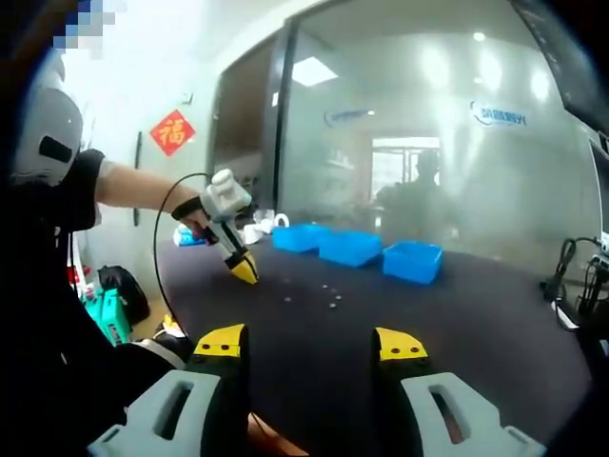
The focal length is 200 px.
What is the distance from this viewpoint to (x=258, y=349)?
181 mm

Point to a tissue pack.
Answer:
(187,235)

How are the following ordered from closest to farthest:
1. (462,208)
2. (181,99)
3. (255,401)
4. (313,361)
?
(255,401), (313,361), (462,208), (181,99)

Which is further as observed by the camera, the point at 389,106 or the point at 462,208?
the point at 389,106

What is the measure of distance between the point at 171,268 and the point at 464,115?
39.53 inches

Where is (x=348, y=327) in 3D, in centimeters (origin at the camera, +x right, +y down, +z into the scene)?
(4.3, 11.5, 22.9)

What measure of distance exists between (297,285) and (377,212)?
53.2 cm

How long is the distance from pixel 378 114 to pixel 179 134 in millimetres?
1603

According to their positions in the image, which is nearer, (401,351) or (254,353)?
(401,351)

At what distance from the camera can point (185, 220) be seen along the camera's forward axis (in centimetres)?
30.5

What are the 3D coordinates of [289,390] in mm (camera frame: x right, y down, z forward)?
(-20, 132, 131)

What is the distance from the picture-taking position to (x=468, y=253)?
1.825ft

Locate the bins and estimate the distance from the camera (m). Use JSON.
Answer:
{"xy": [350, 247], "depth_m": 0.451}

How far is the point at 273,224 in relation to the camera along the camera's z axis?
2.607ft

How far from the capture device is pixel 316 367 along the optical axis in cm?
16.1

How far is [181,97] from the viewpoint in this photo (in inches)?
46.90

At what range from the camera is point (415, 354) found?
0.070 m

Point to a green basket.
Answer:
[109, 314]

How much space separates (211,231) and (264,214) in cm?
56.4

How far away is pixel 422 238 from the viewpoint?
0.666 m
